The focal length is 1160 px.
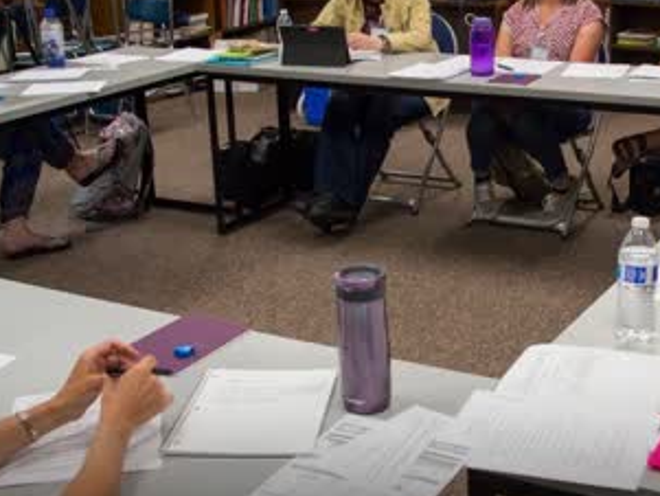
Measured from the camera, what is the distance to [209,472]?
4.99 feet

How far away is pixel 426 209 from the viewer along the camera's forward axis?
501cm

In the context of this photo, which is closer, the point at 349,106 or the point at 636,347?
the point at 636,347

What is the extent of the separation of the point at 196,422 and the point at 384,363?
0.27 metres

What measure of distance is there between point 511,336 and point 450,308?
330mm

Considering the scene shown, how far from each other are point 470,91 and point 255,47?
3.91ft

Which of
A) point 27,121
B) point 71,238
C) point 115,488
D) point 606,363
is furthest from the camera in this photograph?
point 71,238

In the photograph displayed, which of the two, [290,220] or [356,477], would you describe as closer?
[356,477]

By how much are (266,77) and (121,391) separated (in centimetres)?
303

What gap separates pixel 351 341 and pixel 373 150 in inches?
125

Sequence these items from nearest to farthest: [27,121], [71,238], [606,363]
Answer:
[606,363], [27,121], [71,238]

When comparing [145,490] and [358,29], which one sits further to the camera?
[358,29]

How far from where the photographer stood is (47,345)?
197 cm

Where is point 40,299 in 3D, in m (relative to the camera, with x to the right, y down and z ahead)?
(-0.52, 0.09, 2.17)

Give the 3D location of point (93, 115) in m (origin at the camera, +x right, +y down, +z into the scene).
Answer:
(-1.32, -0.74, 6.71)

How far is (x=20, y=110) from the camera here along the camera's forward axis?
12.8ft

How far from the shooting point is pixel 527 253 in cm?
436

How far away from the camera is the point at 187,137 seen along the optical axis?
646 cm

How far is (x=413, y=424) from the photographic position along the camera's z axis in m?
1.60

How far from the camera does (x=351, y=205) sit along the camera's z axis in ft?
15.5

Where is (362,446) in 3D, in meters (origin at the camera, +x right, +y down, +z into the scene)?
(0.04, 0.26, 1.55)

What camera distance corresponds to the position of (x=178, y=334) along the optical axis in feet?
6.43

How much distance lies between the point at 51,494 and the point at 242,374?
0.38 meters
